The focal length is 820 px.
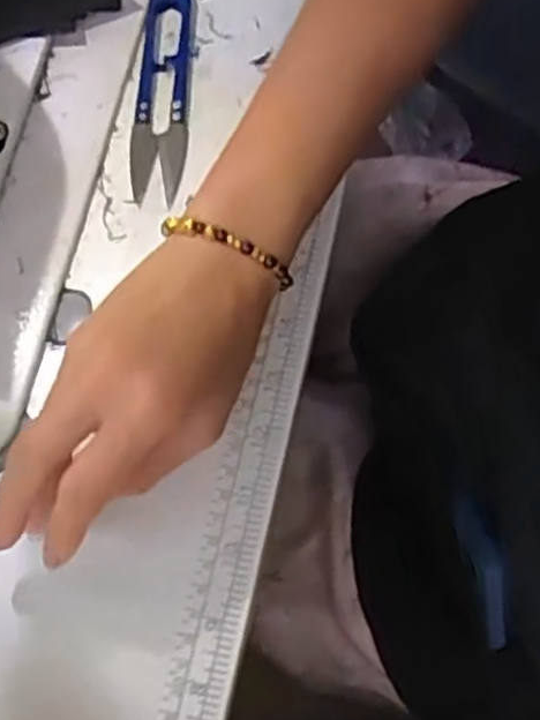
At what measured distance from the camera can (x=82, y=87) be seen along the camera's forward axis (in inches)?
15.99

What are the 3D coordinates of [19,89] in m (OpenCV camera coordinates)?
(-0.119, -0.127, 0.394)

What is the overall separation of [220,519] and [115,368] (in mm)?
90

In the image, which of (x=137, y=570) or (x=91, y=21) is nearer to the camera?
(x=137, y=570)

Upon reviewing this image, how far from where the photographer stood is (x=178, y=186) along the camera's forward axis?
39.2 cm

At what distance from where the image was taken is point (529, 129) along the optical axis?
2.789 feet

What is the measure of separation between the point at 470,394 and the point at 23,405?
206mm

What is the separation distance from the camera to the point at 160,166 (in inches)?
15.59

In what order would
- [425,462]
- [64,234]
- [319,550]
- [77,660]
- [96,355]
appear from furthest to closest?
1. [319,550]
2. [425,462]
3. [64,234]
4. [77,660]
5. [96,355]

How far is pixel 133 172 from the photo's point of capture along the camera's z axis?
39.6cm

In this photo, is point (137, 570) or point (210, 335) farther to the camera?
point (137, 570)

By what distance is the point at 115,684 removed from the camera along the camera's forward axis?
1.043 ft

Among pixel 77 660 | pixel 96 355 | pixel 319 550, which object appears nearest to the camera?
pixel 96 355

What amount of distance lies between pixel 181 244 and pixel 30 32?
6.07 inches

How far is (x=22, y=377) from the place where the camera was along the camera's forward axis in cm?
35.9

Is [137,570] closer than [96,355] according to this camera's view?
No

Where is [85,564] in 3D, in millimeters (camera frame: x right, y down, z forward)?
(-77, 85, 333)

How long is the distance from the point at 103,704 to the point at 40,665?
3.1cm

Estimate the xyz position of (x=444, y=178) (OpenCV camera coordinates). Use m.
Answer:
(0.126, -0.130, 0.607)

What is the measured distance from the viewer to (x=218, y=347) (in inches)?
12.10

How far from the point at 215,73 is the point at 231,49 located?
0.016 meters

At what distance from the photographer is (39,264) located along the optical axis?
0.376 m

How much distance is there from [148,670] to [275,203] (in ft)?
0.630
